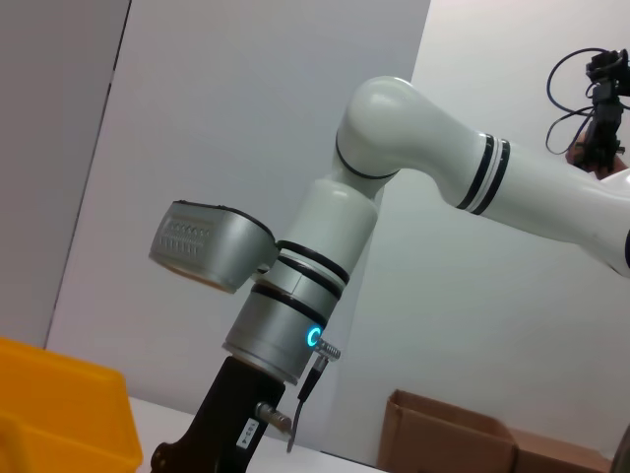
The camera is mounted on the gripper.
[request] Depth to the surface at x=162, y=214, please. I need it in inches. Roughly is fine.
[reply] 33
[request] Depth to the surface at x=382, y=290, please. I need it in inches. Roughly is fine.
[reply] 101
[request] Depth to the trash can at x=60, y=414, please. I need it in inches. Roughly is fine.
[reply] 19
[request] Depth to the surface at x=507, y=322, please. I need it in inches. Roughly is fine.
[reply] 101
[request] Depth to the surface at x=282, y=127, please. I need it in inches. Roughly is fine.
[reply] 33
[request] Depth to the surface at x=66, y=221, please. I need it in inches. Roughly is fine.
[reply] 32
